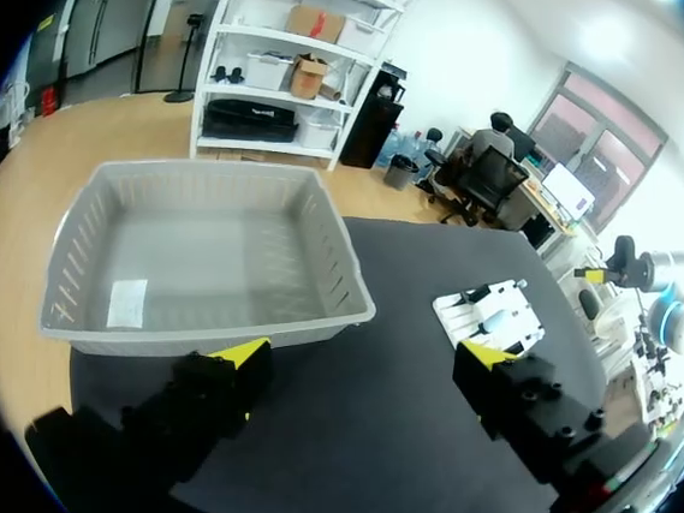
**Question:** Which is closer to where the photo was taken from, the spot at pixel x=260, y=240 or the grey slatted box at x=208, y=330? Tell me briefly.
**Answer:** Looks like the grey slatted box at x=208, y=330.

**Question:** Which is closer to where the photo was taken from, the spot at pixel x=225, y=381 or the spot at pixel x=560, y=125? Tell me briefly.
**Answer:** Looks like the spot at pixel x=225, y=381.

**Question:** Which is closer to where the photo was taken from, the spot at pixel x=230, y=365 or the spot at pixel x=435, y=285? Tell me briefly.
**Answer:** Looks like the spot at pixel x=230, y=365.

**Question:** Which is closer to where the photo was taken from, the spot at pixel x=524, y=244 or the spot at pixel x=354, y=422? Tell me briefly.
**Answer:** Looks like the spot at pixel x=354, y=422.

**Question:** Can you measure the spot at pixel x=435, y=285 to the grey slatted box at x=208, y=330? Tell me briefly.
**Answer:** The distance is about 34.4 centimeters.

